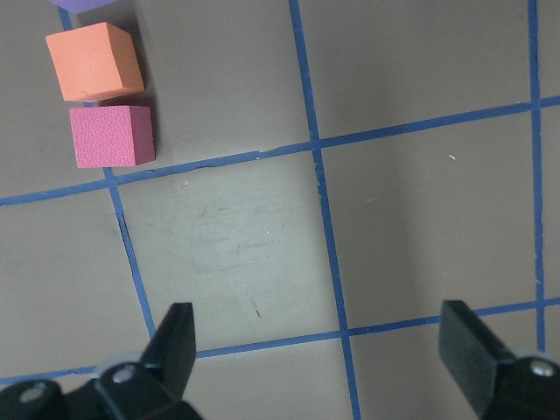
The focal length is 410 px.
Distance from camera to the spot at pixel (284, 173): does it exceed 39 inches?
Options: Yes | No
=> No
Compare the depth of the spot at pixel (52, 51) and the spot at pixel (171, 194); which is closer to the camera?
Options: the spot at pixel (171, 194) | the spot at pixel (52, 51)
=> the spot at pixel (52, 51)
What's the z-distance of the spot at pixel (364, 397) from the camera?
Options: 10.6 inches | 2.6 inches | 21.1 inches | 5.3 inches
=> 21.1 inches
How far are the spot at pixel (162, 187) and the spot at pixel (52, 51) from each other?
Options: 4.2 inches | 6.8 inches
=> 6.8 inches
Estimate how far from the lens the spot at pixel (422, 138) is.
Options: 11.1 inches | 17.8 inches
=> 17.8 inches
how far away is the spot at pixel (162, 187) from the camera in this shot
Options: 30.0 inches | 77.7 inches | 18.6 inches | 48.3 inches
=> 18.6 inches
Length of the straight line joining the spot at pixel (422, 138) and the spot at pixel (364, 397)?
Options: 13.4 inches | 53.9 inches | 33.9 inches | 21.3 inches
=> 13.4 inches
